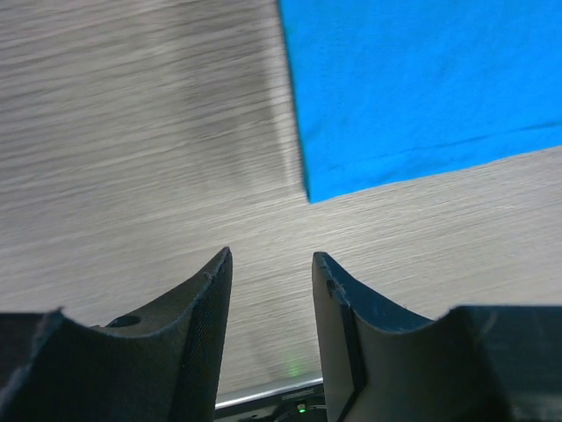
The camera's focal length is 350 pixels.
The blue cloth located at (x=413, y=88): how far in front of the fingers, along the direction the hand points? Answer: 58 mm
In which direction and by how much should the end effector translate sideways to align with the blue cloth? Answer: right by 62 mm
